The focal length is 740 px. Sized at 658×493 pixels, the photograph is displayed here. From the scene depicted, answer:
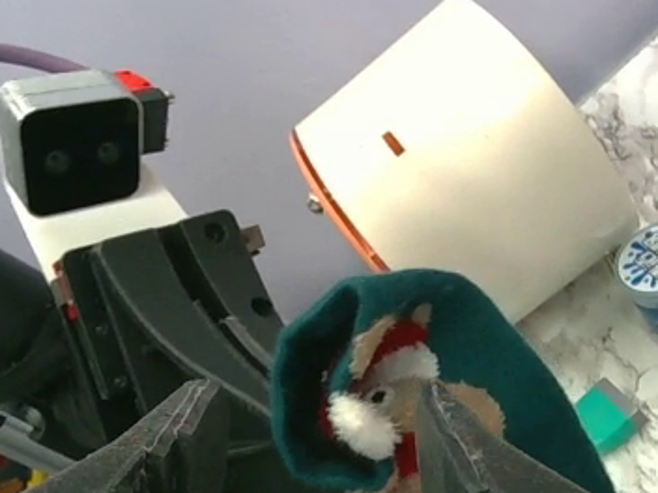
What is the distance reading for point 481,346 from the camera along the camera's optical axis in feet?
0.58

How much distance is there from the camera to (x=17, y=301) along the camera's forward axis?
29.6cm

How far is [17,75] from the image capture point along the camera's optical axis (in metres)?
0.65

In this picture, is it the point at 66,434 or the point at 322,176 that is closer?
the point at 66,434

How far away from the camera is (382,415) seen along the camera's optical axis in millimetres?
166

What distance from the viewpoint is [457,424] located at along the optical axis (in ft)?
0.36

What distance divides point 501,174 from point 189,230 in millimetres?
306

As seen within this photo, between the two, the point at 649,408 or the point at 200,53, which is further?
the point at 200,53

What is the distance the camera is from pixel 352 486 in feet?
0.56

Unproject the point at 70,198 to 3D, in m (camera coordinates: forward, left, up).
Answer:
(0.252, 0.088, 0.016)

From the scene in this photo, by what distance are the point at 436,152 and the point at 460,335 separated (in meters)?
0.34

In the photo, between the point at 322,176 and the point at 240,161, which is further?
the point at 240,161

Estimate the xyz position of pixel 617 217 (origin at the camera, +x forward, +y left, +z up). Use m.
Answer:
(0.542, -0.215, 0.021)

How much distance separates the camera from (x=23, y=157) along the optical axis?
0.23 meters

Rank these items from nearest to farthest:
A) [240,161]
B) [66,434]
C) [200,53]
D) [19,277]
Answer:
[19,277], [66,434], [200,53], [240,161]

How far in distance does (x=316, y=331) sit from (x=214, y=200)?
614mm

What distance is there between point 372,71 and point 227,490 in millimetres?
417

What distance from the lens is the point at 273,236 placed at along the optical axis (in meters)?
0.81

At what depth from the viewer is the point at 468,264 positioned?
528mm

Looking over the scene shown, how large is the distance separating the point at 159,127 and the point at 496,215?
303 mm

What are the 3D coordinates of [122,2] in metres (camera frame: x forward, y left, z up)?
(0.649, 0.178, 0.209)

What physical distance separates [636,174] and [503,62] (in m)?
0.25

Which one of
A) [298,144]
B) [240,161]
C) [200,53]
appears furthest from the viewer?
[240,161]
